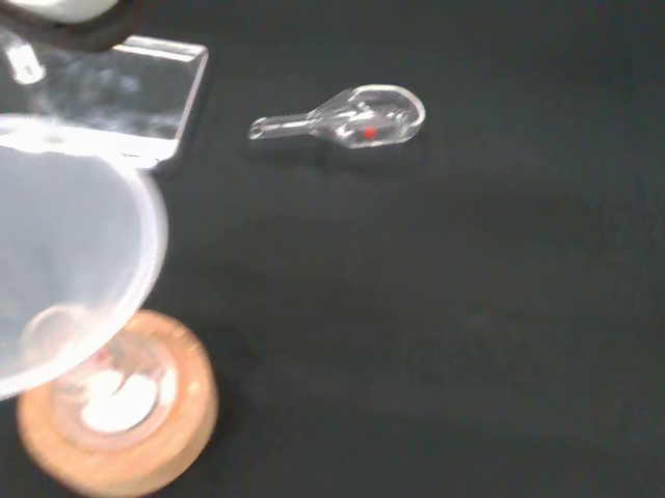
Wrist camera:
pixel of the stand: (136, 437)
